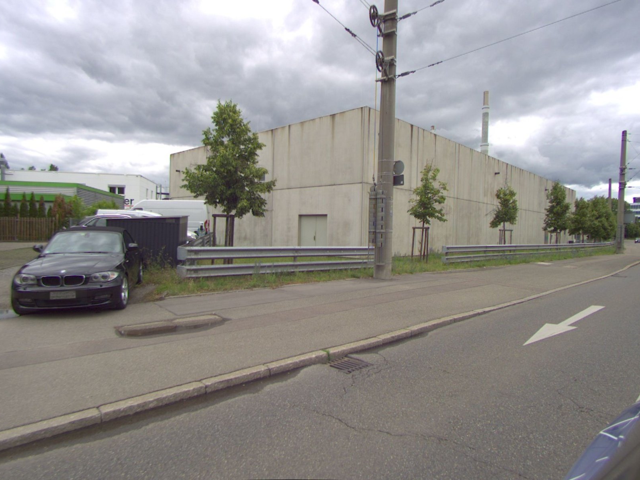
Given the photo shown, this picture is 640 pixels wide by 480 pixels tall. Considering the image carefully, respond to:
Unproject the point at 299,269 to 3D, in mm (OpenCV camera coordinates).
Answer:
(-619, 869, 11977)

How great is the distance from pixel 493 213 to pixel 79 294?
32235mm

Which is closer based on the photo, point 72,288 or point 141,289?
point 72,288

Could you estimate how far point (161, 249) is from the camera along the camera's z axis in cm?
1046

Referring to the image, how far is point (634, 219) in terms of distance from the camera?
38663mm

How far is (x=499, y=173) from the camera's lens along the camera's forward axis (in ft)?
110

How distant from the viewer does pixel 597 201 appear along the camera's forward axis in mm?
50933

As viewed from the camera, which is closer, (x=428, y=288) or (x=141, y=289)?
(x=141, y=289)

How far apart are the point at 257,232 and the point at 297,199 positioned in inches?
162

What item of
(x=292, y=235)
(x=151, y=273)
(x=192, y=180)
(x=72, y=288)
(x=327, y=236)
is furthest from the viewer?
(x=292, y=235)

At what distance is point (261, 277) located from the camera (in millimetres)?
10623

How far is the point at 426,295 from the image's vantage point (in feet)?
31.7

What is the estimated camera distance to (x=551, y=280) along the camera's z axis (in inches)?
552

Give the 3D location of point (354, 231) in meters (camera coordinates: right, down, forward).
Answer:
(1.72, -0.43, 20.26)

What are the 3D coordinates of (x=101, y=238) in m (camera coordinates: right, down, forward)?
(-5.08, -0.03, 8.93)

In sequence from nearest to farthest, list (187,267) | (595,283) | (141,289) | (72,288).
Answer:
(72,288)
(141,289)
(187,267)
(595,283)

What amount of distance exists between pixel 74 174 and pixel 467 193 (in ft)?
141

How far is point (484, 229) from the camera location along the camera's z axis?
31.6 metres

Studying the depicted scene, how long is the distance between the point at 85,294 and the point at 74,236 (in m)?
2.75

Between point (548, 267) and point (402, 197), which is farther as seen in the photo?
point (402, 197)

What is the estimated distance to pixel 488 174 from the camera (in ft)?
104

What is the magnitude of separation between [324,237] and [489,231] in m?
16.9

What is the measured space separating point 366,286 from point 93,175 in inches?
1812
